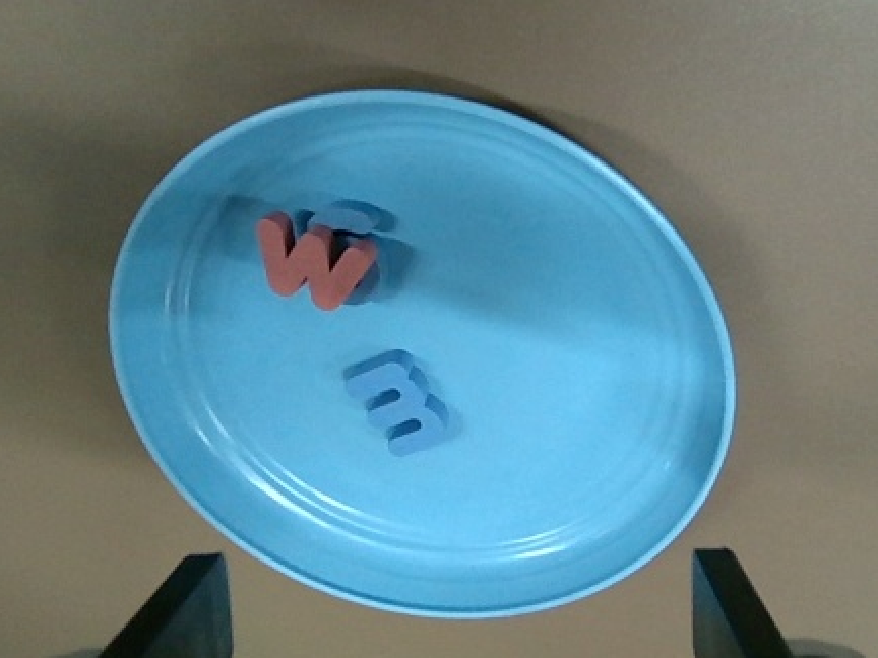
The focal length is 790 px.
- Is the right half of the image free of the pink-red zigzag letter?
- Yes
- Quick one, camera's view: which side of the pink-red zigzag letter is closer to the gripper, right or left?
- Right
